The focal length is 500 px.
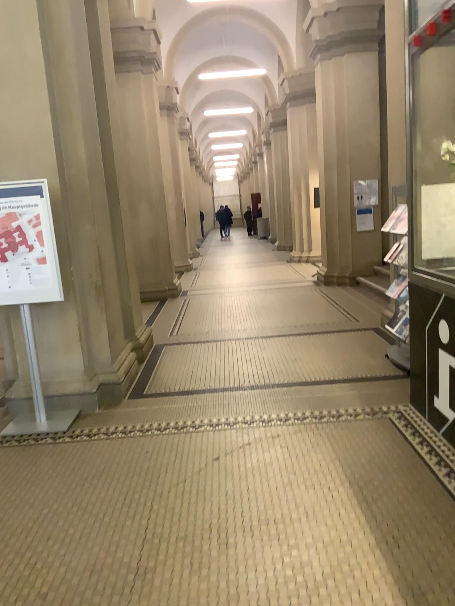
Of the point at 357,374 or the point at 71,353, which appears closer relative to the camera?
the point at 71,353

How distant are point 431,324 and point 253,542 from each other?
5.82ft

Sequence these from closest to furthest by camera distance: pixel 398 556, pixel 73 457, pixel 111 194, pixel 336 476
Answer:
pixel 398 556 → pixel 336 476 → pixel 73 457 → pixel 111 194

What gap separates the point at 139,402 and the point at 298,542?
2185 millimetres

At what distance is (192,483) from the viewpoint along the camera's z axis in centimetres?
285

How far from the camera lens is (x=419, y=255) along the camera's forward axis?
3.52 metres

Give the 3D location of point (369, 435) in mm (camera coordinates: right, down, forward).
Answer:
(928, 903, 3256)

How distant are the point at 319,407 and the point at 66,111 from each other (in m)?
3.00

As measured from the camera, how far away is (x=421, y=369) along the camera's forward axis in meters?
3.45

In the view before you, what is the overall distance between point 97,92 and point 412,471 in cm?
370

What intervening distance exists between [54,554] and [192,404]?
71.7 inches

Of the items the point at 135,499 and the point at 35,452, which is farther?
the point at 35,452

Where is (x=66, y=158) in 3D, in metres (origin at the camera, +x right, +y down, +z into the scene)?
(-1.24, -1.06, 3.88)

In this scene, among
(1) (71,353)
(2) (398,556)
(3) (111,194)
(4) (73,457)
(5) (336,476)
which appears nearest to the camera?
(2) (398,556)

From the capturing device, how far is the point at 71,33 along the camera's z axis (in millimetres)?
3963

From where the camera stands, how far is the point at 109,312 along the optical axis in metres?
4.38

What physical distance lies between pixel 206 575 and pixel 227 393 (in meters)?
2.18

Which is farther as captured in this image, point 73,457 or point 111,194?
point 111,194

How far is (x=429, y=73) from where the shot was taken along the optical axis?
4203mm

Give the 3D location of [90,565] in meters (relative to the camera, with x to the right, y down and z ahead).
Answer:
(-0.60, 1.19, 2.22)

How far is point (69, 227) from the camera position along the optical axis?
3936mm

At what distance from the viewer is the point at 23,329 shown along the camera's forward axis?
12.3 ft

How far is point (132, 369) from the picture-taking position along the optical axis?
4617 millimetres
